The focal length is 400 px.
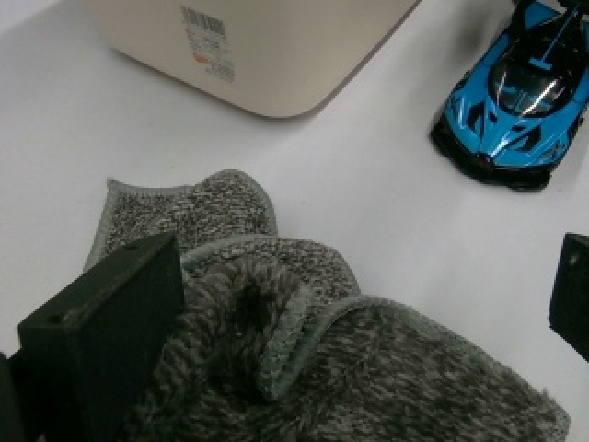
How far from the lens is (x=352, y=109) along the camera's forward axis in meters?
0.239

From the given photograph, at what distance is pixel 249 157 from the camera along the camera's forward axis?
0.224m

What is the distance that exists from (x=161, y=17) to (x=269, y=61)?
0.059 metres

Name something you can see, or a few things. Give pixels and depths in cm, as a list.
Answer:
- cloth (310, 360): 13.4 cm

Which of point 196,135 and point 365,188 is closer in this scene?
point 365,188

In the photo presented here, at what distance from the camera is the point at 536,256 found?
0.592ft

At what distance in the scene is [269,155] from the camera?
0.733 feet

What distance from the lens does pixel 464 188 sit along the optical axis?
0.204m

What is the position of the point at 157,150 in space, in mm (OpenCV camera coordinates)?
(-76, -40, 231)

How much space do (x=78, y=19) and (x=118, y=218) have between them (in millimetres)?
190

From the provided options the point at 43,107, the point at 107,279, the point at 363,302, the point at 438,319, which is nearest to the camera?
the point at 107,279

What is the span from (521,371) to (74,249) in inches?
8.19

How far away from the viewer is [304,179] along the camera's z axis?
213 mm

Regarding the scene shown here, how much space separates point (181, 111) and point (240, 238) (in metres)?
0.128

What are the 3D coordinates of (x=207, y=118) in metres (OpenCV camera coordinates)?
(-0.051, -0.060, 0.241)

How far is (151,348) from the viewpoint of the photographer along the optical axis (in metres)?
0.084

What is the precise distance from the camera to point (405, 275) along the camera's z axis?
180mm

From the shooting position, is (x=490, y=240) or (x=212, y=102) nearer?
(x=490, y=240)
